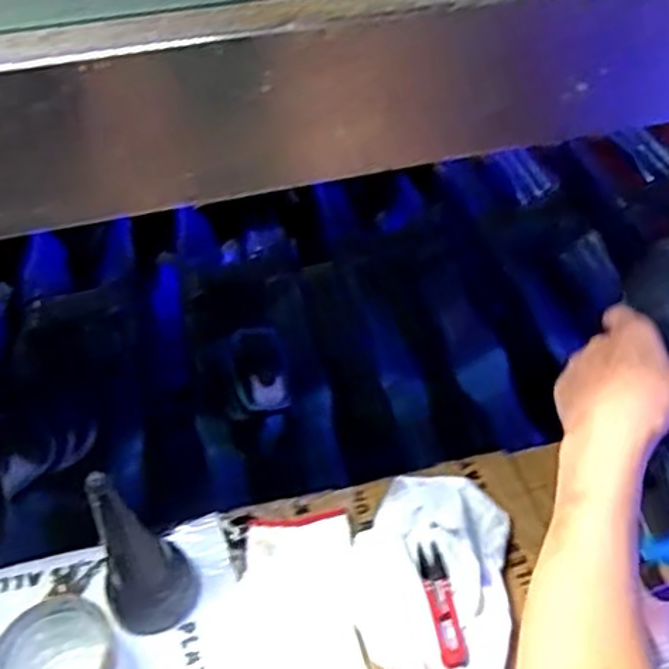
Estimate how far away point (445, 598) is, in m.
0.622
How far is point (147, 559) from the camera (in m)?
0.566
